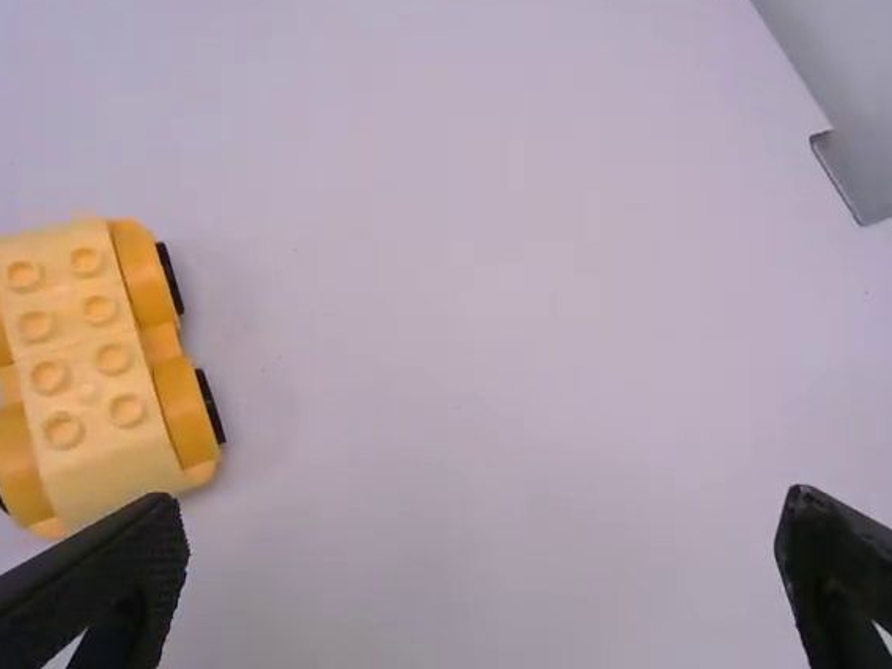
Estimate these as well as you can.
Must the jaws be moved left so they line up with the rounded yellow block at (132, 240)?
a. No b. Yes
b
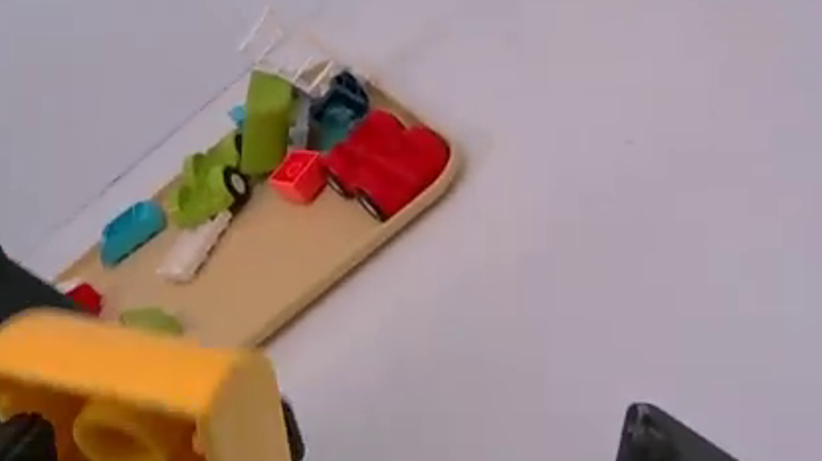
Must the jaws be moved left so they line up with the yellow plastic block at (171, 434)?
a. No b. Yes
b
